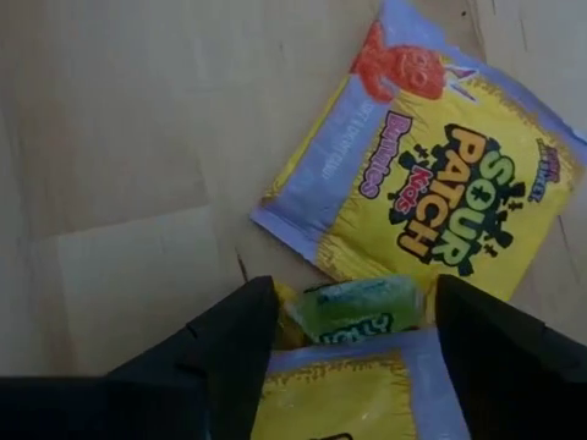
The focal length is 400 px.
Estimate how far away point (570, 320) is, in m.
0.12
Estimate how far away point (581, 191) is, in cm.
12.4
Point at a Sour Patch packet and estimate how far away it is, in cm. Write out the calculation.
Position in the image: (421, 190)
Edges: (324, 111), (538, 246)
Size in the image = √((538 − 324)² + (246 − 111)²) = 253 px
Real size ≈ 7.2 cm
Depth = focal length × real size ÷ size in the image = 400 × 7.2 ÷ 253 = 11.4 cm
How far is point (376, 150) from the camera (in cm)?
10.6
